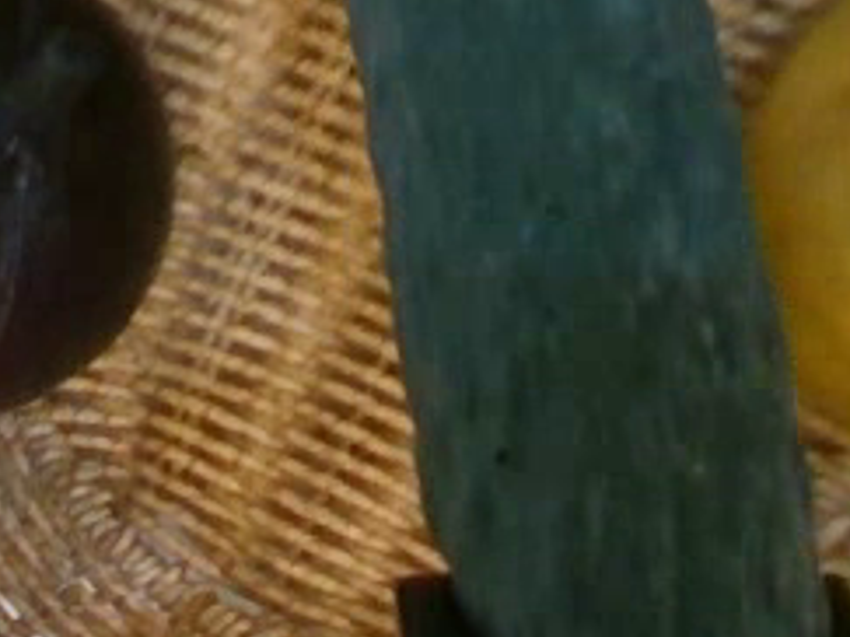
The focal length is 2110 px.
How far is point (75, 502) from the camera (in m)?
0.371
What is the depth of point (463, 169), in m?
0.161
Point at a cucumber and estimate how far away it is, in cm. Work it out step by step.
Position in the image: (582, 306)
Edge pixels: (394, 284), (749, 223)
Apparent size = sqrt((749 - 394)^2 + (284 - 223)^2) = 360 px
Physical size: about 2.8 cm
Distance = focal length * physical size / apparent size = 2110 * 2.8 / 360 = 16.4 cm
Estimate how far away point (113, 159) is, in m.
0.320
